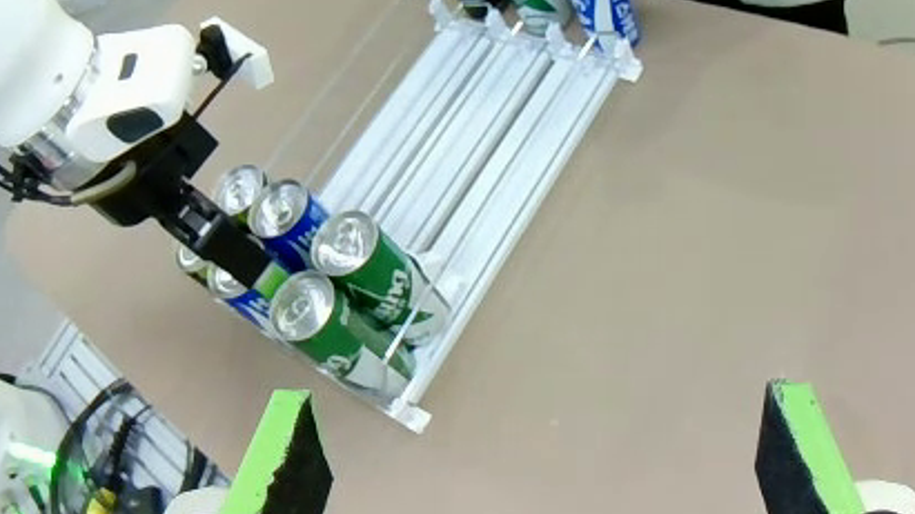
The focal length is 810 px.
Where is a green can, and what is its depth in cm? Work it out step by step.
Pixel: (352, 252)
Edge pixels: (356, 304), (407, 254)
Span in pixels = sqrt((407 - 356)**2 + (304 - 254)**2) = 71 px
Actual span ~ 5.1 cm
Distance from the camera = focal length * actual span / span in pixels = 810 * 5.1 / 71 = 58.2 cm
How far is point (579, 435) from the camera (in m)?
0.57
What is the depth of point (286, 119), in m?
0.85
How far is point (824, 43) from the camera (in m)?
0.70
